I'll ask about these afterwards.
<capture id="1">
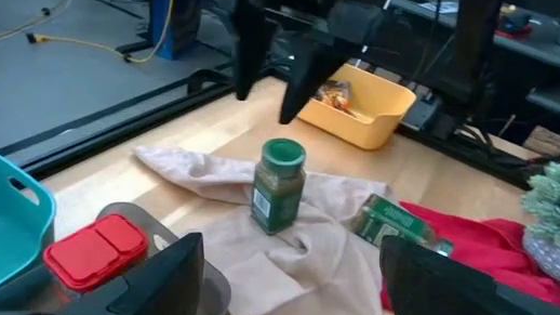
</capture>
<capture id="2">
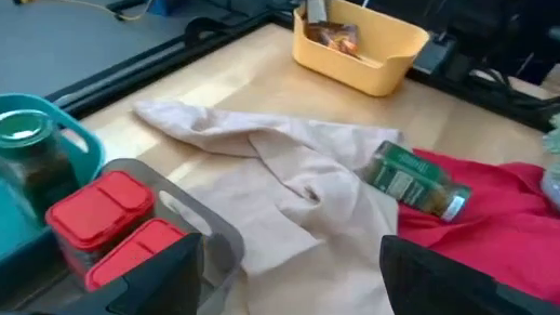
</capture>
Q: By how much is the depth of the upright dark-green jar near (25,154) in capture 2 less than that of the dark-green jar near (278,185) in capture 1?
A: 10.3 centimetres.
